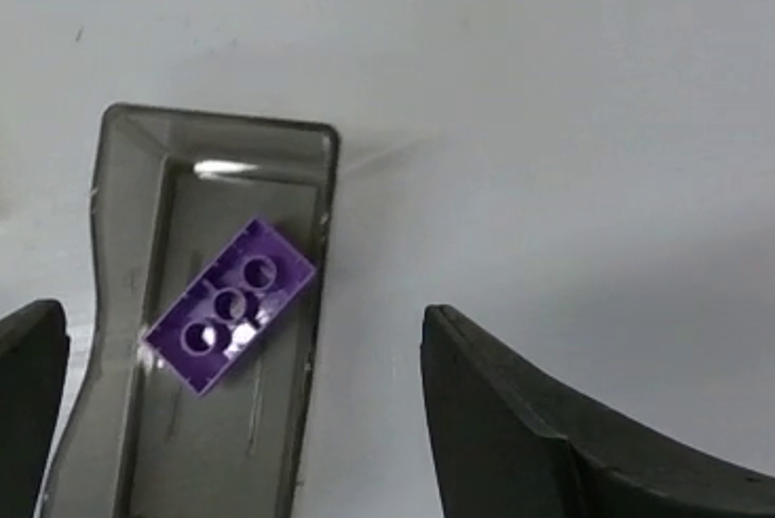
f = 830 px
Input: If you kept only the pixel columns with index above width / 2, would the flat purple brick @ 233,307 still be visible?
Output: no
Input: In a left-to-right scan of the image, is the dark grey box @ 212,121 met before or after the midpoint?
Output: before
